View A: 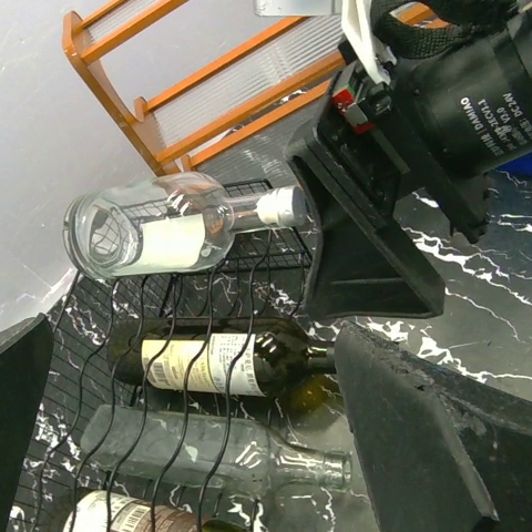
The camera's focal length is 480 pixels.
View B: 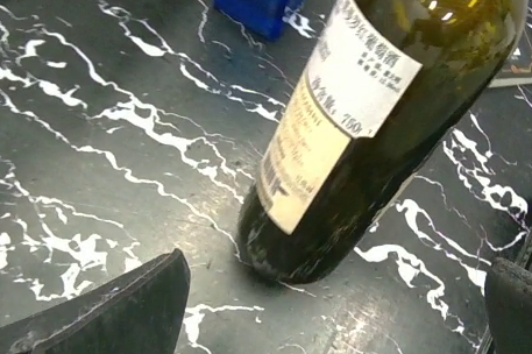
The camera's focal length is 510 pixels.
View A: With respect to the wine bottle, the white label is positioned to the left in the frame.
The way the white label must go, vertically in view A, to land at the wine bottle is down.
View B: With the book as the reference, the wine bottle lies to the left in the picture.
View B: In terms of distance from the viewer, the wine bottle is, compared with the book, closer.
